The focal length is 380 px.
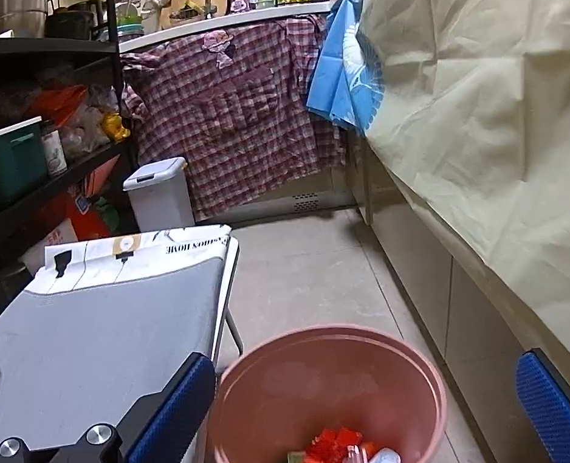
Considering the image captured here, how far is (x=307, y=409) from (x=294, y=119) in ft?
3.505

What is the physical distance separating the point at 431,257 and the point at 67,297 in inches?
25.21

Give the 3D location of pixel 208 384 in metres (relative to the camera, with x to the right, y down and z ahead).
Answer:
(-0.026, 0.047, 0.109)

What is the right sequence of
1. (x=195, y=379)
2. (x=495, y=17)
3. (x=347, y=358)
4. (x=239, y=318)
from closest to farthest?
(x=195, y=379)
(x=495, y=17)
(x=347, y=358)
(x=239, y=318)

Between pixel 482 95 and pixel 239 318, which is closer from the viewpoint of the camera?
pixel 482 95

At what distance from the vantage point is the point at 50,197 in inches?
31.94

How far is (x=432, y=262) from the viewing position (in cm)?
57.8

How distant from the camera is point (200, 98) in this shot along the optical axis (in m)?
1.307

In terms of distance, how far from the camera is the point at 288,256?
1256 mm

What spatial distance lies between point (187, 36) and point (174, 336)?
1187mm

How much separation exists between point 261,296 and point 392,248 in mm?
410

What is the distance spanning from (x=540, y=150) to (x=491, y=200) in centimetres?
6.7

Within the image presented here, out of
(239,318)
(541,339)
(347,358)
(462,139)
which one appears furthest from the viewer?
(239,318)

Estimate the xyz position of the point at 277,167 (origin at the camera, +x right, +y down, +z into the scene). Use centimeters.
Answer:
(-3.3, -24.2, 140.7)

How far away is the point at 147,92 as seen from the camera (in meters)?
1.281

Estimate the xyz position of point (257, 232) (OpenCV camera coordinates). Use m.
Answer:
(-0.109, 0.003, 1.466)

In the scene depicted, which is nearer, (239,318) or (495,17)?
(495,17)

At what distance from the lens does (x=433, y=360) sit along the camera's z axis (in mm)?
710

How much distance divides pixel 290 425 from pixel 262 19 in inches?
50.05

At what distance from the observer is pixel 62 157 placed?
896 millimetres

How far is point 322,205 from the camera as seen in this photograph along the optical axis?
154.8 cm

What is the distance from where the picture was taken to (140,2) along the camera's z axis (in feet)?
5.301

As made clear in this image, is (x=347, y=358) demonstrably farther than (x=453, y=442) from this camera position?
No
